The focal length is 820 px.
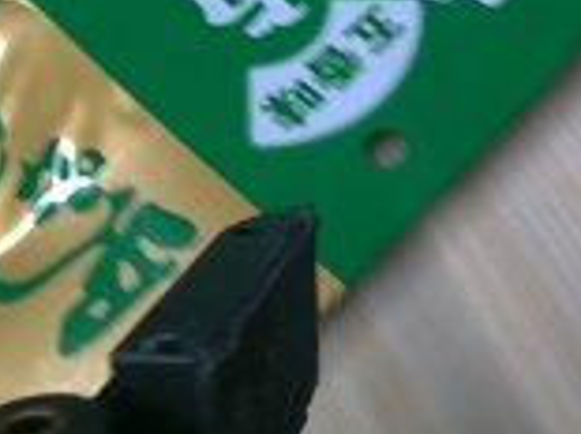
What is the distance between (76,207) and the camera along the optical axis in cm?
15.1

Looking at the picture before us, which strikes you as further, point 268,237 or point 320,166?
point 320,166

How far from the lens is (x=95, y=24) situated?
0.535ft

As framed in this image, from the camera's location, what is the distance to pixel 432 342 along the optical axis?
0.445 ft

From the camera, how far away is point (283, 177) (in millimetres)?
145

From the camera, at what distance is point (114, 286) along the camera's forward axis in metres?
0.14

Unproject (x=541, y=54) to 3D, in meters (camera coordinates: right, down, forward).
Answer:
(0.046, -0.030, 0.145)

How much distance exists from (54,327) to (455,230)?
68mm

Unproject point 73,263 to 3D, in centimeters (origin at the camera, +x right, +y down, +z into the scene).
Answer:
(-3.5, 0.8, 14.7)

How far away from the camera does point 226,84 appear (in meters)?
0.15

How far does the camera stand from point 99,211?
15.0 cm

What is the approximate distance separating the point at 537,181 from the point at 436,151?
0.02 metres

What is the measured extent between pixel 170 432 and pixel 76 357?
0.244 feet

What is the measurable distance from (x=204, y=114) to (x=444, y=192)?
0.04 m

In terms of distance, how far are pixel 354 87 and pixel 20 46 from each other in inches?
2.46

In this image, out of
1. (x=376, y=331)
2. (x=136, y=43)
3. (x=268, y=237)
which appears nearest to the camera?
(x=268, y=237)

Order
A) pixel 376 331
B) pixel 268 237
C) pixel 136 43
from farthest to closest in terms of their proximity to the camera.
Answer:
pixel 136 43 → pixel 376 331 → pixel 268 237

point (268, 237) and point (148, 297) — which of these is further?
point (148, 297)

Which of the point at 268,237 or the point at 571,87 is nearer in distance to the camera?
the point at 268,237

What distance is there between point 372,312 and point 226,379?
0.235 ft

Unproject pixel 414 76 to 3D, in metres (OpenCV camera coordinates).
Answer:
(0.023, -0.026, 0.147)

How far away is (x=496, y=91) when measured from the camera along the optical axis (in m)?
0.14

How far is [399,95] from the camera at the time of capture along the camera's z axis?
0.479 ft
